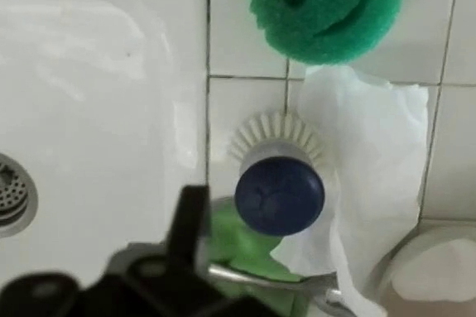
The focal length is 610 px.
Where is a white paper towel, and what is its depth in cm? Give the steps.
Position in the image: (366, 114)
Edge pixels: (337, 277), (371, 78)
Size in pixels = √((371 - 337)² + (277 - 78)²) = 202 px
Real size ≈ 14.2 cm
Distance = focal length · real size / size in pixels = 610 · 14.2 / 202 = 42.9 cm
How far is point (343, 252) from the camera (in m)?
0.414
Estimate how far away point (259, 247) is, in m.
0.465
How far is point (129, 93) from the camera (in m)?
0.621
